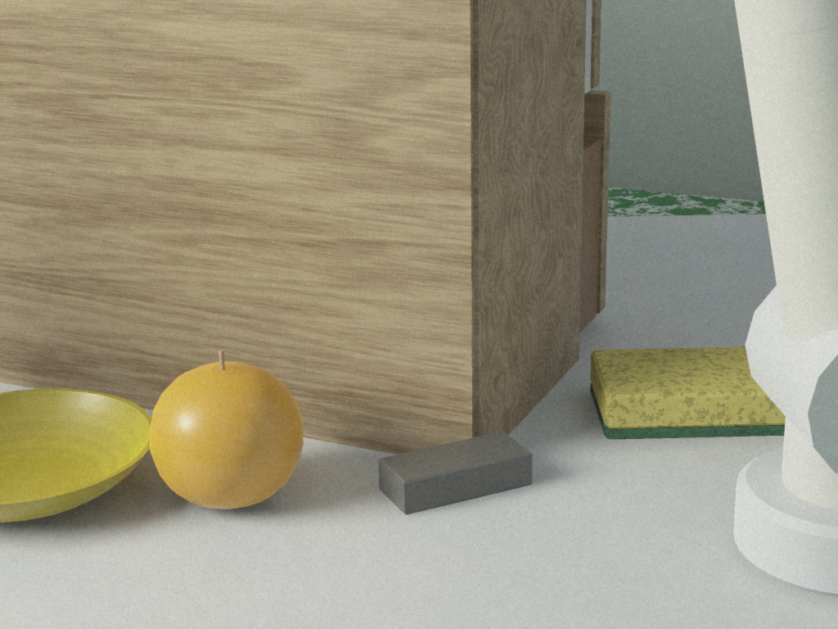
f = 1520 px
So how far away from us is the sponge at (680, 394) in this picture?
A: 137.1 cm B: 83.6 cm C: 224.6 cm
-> B
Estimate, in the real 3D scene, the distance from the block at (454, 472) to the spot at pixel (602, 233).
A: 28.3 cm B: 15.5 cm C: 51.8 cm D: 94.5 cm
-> A
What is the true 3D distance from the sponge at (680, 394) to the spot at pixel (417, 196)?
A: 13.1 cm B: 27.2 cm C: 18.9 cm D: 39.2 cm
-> C
